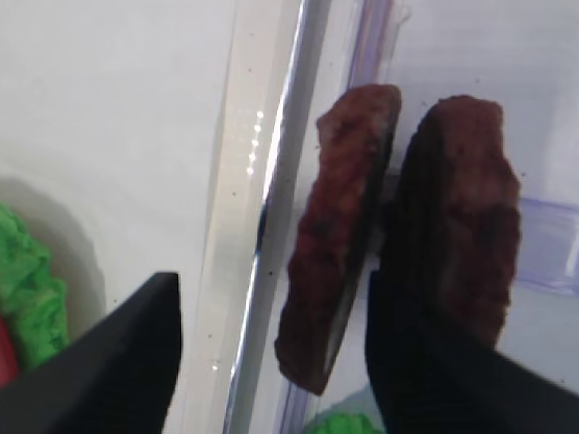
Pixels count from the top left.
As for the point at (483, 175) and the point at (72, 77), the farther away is the point at (72, 77).
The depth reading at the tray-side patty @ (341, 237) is 11.1 cm.
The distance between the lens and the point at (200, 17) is 19.3 cm.
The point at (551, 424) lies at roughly 6.2 cm from the camera.
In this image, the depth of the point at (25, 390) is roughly 7.0 cm.
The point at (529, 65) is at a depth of 19.1 cm.
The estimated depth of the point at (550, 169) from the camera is 19.7 cm.
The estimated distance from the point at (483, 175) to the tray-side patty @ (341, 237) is 3.4 cm.
